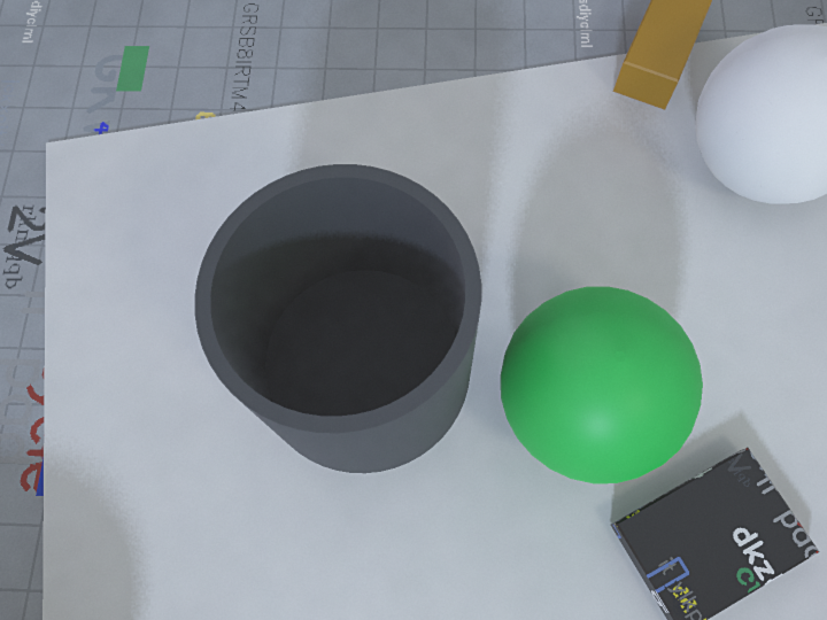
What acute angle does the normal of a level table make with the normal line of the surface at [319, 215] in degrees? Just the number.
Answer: 90
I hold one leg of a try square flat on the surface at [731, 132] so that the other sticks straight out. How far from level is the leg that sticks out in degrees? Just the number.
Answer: 21
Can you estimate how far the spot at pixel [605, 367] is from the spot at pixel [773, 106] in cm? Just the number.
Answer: 12
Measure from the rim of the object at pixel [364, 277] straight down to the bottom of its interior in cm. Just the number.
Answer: 7
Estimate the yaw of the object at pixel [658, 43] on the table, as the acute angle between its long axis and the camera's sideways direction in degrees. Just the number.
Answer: 65
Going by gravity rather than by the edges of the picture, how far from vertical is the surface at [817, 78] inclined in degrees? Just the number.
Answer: 78
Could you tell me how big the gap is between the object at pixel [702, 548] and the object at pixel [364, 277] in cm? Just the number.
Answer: 7
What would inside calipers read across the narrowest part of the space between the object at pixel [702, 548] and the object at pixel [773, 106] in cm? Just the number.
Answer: 9
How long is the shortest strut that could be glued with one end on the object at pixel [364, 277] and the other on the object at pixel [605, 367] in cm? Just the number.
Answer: 1
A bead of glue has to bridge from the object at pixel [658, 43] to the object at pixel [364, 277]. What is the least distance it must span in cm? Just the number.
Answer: 12
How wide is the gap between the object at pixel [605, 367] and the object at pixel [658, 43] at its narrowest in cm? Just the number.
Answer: 11
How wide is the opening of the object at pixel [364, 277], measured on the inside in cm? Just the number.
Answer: 7
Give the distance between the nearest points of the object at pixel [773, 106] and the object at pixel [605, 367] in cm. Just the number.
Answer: 7
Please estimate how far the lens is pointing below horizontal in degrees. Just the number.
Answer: 70
